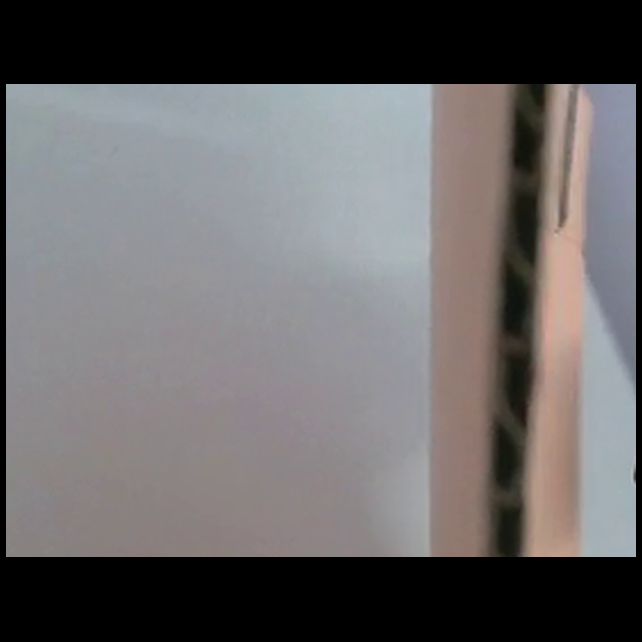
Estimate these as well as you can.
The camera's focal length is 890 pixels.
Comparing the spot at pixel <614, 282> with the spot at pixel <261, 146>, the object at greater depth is the spot at pixel <614, 282>.
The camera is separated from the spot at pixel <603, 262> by 748 millimetres.
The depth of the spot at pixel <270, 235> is 410 millimetres.
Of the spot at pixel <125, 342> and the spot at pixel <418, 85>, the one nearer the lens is the spot at pixel <125, 342>.
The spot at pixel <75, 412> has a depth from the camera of 282 millimetres.
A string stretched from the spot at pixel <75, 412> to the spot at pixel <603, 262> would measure 568 millimetres.
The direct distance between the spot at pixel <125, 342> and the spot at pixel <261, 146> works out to 158 millimetres.
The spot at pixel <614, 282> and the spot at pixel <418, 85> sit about 248 millimetres from each other.
